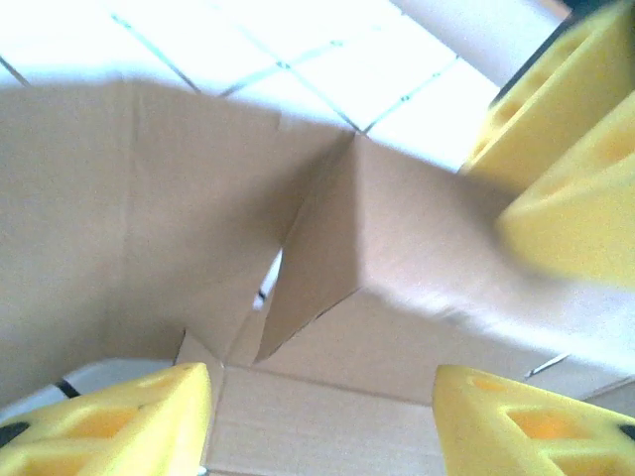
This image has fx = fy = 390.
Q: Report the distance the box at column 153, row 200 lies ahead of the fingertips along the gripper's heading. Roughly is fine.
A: about 0.03 m
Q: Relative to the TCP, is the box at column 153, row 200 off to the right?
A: no
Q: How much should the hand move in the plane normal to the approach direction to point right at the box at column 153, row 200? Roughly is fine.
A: 0.05 m to the left; 0.03 m up
